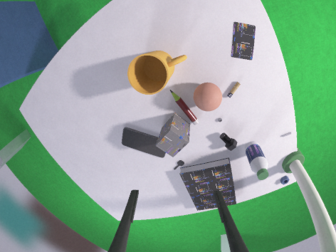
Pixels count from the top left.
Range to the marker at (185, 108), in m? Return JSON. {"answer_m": 0.397}
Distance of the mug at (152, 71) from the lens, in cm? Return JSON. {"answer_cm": 37.4}
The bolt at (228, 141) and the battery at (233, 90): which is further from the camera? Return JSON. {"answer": "bolt"}
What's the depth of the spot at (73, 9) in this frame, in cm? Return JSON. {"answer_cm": 80.3}
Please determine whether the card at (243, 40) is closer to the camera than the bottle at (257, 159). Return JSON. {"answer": true}
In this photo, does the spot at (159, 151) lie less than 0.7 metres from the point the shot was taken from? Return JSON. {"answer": true}
